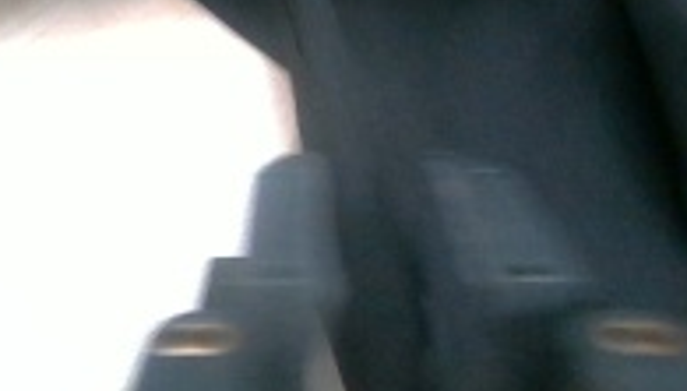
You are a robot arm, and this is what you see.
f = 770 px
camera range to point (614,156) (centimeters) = 16.6
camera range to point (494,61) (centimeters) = 16.7
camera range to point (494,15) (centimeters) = 17.1
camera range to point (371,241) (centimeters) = 11.8
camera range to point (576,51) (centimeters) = 17.3
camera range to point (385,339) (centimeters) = 10.6
